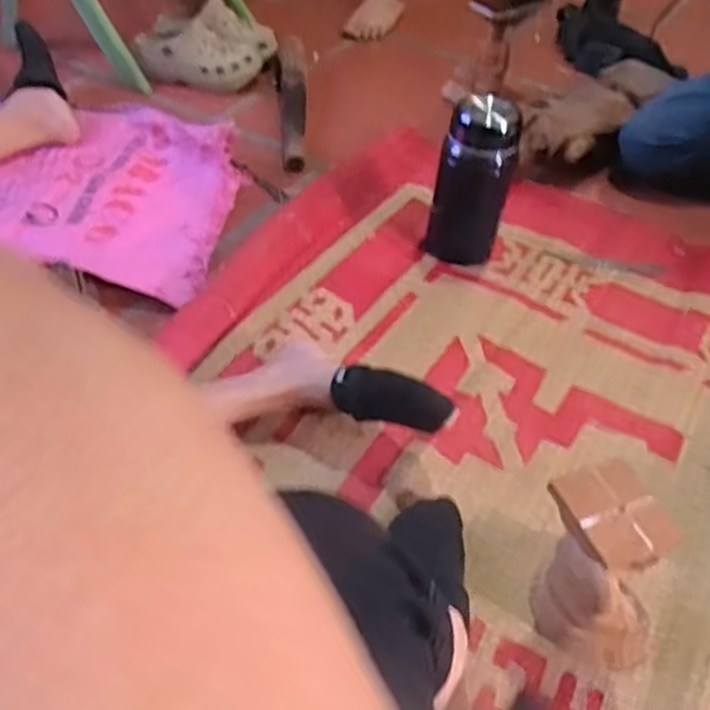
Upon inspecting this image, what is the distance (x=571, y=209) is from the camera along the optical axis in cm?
109.7

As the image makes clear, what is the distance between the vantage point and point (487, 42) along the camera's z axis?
1220mm

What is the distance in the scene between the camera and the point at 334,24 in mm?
1512

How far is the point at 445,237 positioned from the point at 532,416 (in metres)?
0.29

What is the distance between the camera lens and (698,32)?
1584 millimetres

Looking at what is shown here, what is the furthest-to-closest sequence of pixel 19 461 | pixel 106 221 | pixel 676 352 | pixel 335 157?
pixel 335 157 → pixel 106 221 → pixel 676 352 → pixel 19 461

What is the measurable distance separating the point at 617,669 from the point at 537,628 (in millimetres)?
72

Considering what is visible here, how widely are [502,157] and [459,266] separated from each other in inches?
6.27

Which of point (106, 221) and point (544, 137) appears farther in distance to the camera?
point (544, 137)

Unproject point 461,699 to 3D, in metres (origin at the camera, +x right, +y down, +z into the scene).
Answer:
(0.085, 0.275, 0.566)

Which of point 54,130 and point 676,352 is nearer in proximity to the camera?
point 676,352

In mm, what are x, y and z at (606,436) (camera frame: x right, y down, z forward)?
(283, 91, 798)

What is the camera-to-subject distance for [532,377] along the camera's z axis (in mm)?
851

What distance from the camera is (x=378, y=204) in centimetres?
107.0

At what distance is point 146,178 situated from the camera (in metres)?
1.04

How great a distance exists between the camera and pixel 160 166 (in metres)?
1.06

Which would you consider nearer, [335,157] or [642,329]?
[642,329]

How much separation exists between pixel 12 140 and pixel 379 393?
0.72 metres

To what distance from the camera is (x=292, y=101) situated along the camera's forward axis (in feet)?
3.88

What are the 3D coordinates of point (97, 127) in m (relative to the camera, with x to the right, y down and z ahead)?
(-0.402, -0.356, 1.108)

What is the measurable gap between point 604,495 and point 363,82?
0.94m

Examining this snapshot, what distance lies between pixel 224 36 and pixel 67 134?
33.9 cm

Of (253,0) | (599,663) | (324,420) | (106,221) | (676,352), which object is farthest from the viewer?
(253,0)
